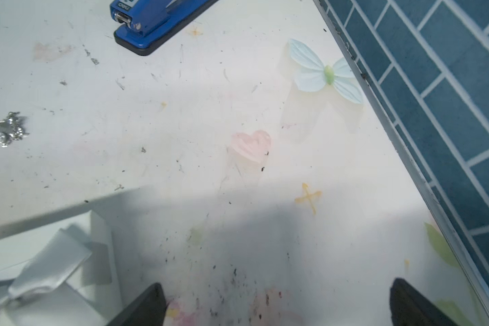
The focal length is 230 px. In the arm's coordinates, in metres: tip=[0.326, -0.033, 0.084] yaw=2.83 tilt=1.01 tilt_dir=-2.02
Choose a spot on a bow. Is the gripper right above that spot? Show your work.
Bow: at (43, 307)
Going straight down, the gripper lands at: (250, 296)
Error right in the image ≈ -0.097 m
Error up in the image ≈ -0.006 m
Image right, in the arm's axes = (cos(yaw), sin(yaw)) = (cos(2.83), sin(2.83)) = (-0.952, 0.307)
Image up, in the arm's axes = (-sin(yaw), cos(yaw)) = (-0.307, -0.952)
Move = error right · image right + error up · image up = -0.097 · (-0.952, 0.307) + (-0.006) · (-0.307, -0.952) = (0.094, -0.024) m
Goal = tip + move = (0.326, -0.033) + (0.094, -0.024) = (0.420, -0.057) m
Length of the move = √(0.094² + (-0.024)²) = 0.097 m
Lined up (within 0.02 m)? 0.097 ≥ 0.02, so no
